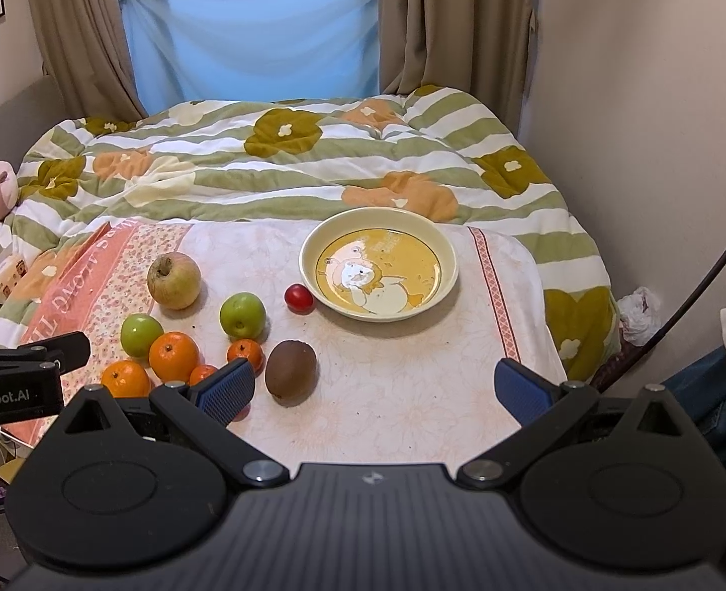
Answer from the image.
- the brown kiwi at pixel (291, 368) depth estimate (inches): 14.3
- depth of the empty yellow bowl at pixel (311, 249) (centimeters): 48.9
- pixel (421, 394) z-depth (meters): 0.380
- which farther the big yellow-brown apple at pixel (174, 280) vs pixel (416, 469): big yellow-brown apple at pixel (174, 280)
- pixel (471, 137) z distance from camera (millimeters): 1091
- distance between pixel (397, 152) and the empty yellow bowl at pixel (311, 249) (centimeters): 62.4
